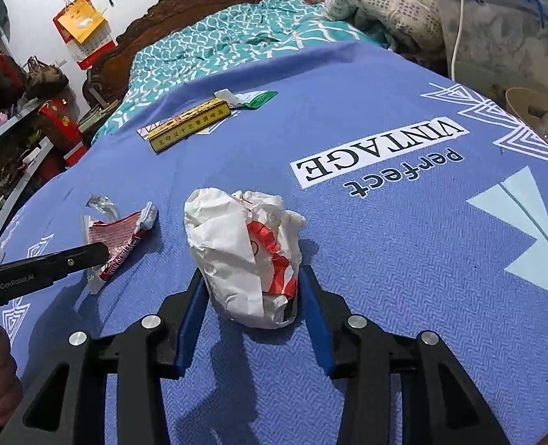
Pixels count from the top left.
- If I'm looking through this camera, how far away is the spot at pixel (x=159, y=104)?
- 48.3 centimetres.
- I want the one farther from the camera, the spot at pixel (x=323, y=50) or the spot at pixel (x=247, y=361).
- The spot at pixel (x=323, y=50).
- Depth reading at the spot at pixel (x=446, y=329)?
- 9.0 centimetres.
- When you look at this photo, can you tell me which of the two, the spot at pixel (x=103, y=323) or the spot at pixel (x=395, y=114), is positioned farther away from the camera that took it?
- The spot at pixel (x=395, y=114).
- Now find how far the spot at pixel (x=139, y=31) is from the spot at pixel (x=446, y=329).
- 239.5 centimetres.
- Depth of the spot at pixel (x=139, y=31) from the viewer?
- 141.1 centimetres.
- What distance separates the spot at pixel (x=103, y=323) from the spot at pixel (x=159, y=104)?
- 50.1 centimetres.
